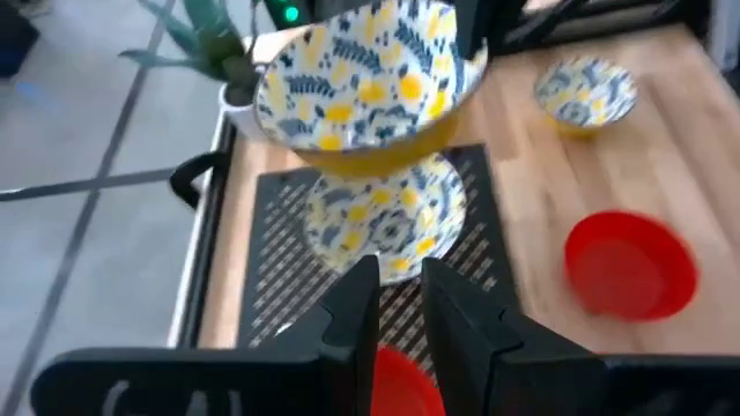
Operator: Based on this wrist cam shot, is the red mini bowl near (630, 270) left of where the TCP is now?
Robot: No
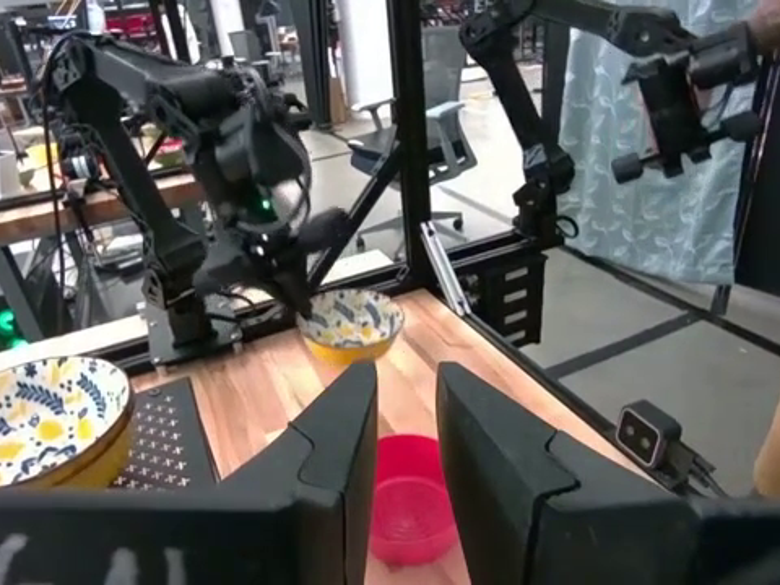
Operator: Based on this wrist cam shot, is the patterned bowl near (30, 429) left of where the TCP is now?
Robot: Yes
